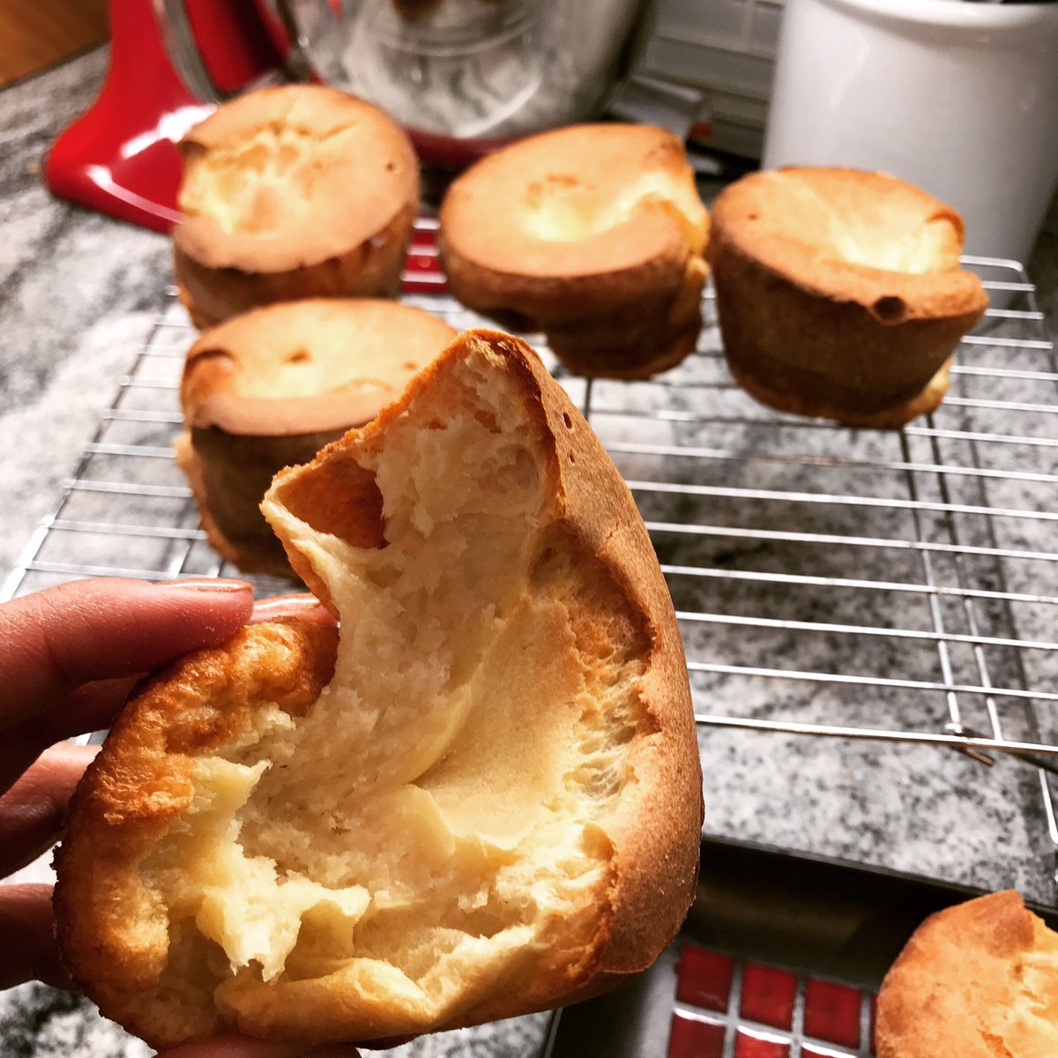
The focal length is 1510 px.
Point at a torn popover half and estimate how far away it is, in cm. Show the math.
Pixel: (404, 749)
Endpoints: (166, 1046), (610, 464)
Span in pixels = sqrt((610 - 166)^2 + (1046 - 464)^2) = 732 px
Physical span ≈ 10.0 cm
Depth = focal length * physical span / span in pixels = 1510 * 10.0 / 732 = 20.6 cm
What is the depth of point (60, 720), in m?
0.253
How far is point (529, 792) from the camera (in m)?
0.210
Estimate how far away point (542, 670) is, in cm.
21.5
